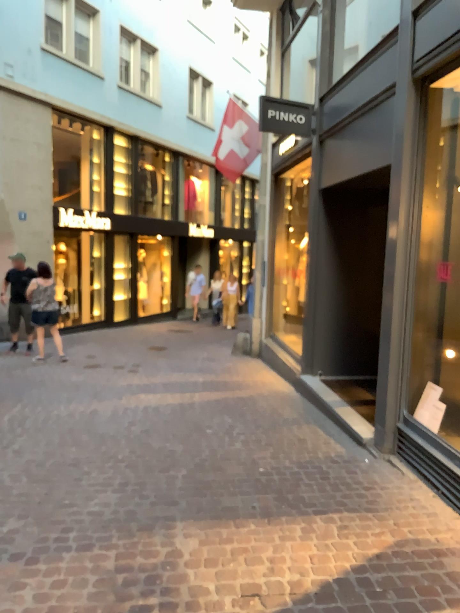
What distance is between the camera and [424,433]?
361cm

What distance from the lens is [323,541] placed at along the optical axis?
261 centimetres

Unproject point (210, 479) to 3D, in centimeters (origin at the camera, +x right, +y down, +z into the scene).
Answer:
(-12, 120, 346)

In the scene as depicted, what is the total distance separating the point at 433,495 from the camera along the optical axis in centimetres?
322

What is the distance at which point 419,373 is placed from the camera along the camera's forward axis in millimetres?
3979

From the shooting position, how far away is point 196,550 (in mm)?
2520

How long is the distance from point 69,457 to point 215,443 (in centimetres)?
114

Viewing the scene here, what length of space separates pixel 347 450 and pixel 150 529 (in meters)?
1.89

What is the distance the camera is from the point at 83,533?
2.68 meters

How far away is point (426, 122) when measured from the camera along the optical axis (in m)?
3.76

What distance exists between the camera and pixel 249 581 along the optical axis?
2262 mm

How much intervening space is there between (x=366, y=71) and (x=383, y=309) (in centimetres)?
224

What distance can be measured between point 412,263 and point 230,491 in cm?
209

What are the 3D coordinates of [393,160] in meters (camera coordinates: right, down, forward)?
(1.25, -1.06, 3.94)

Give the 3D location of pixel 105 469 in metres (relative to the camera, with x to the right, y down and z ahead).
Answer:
(-0.86, 1.18, 3.61)

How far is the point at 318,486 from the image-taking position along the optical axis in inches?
131

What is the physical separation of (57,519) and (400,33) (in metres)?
3.97
